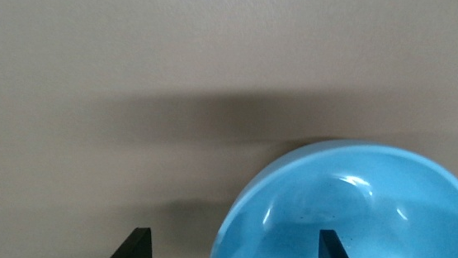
Question: Is the blue bowl near (406,220) inside 20cm of the manipulator's finger tips?
Answer: yes

